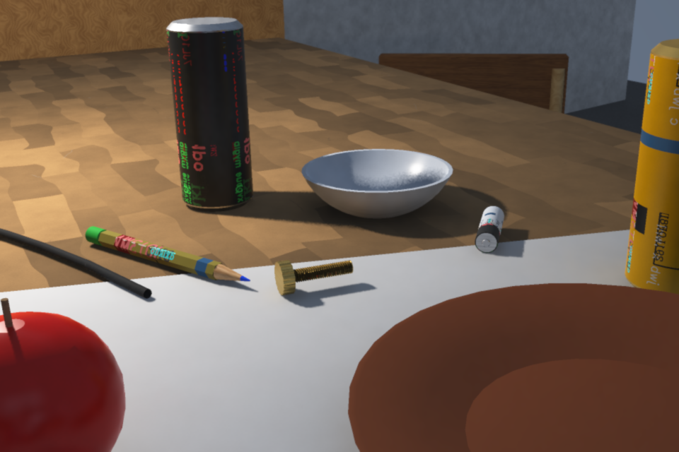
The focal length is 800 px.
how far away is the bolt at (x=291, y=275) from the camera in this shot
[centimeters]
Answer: Approximately 43.9 cm.
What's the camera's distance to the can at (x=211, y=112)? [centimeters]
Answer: Approximately 55.5 cm.
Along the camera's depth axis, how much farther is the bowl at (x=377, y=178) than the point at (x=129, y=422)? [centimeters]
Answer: Approximately 28.5 cm.
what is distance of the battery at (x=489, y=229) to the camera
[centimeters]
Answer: Approximately 49.8 cm.
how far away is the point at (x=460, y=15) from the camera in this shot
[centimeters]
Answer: Approximately 420.4 cm.
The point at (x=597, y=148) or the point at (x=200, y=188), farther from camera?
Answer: The point at (x=597, y=148).
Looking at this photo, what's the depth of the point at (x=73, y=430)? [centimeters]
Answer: Approximately 26.6 cm.
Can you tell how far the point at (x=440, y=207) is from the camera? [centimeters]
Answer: Approximately 58.5 cm.
